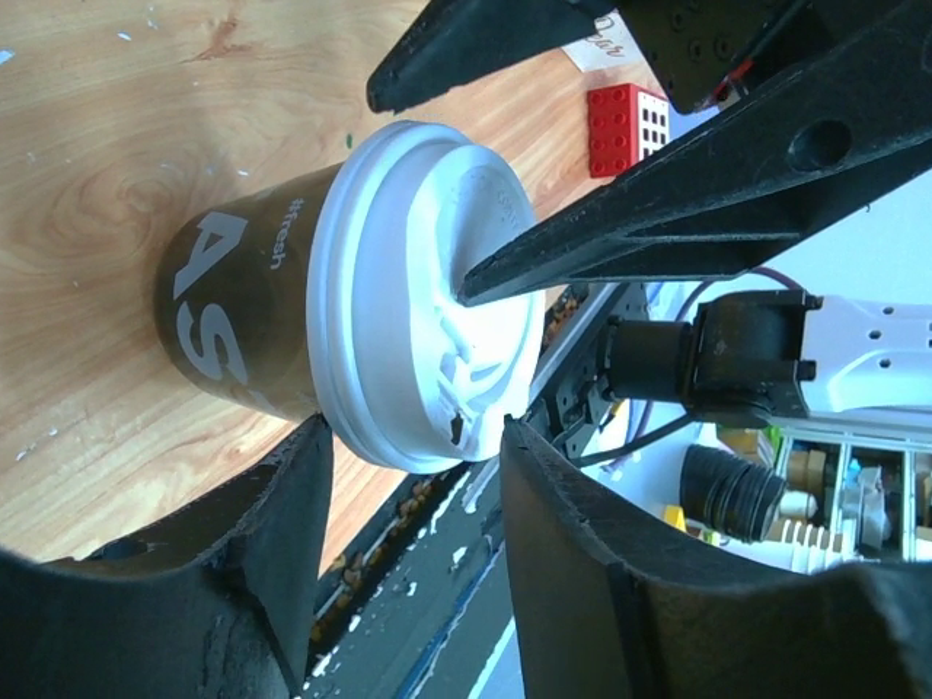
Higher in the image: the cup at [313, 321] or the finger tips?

The cup at [313, 321].

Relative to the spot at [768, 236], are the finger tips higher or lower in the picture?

Lower.

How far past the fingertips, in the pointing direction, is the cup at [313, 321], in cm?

About 0.8 centimeters.

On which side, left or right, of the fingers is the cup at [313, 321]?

Left.

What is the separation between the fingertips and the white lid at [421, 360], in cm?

About 2.1 centimeters.

